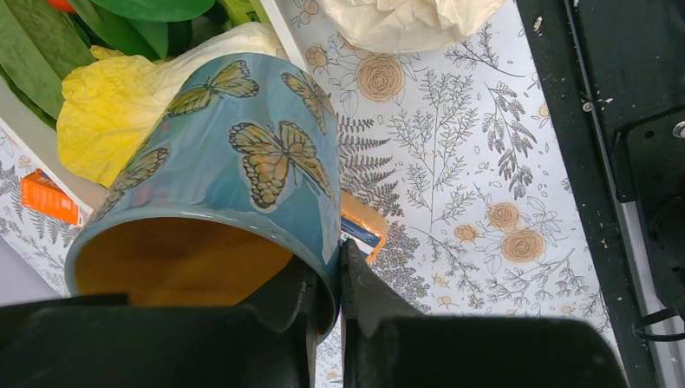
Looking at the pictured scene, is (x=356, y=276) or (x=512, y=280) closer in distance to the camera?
(x=356, y=276)

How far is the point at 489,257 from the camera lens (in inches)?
15.14

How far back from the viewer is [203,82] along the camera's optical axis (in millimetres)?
146

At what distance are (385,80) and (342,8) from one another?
130 mm

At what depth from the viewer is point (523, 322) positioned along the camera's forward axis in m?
0.034

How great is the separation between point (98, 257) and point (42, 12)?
1.046 feet

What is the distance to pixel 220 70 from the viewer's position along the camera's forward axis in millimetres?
149

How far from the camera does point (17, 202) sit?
483mm

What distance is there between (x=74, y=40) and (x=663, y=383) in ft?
2.296

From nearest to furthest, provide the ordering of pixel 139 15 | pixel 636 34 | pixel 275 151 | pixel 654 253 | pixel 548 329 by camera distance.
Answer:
pixel 548 329 → pixel 275 151 → pixel 139 15 → pixel 636 34 → pixel 654 253

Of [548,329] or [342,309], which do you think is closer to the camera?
[548,329]

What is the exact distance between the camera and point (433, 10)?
0.171 metres

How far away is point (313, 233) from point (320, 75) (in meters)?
0.248

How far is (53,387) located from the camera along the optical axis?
29 millimetres

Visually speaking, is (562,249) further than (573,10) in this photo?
Yes

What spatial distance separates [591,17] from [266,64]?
0.828 feet

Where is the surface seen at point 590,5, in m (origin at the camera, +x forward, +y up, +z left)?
(0.269, 0.134, -0.176)

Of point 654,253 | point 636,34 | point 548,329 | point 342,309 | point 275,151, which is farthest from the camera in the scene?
point 654,253

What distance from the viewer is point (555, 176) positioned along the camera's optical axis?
332 millimetres

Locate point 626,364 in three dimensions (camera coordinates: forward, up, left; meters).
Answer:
(0.420, -0.193, -0.320)

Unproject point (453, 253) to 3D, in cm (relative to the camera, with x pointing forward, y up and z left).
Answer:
(39.0, -6.3, -11.6)

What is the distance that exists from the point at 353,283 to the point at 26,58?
1.198ft

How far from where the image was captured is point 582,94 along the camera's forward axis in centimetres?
30.0
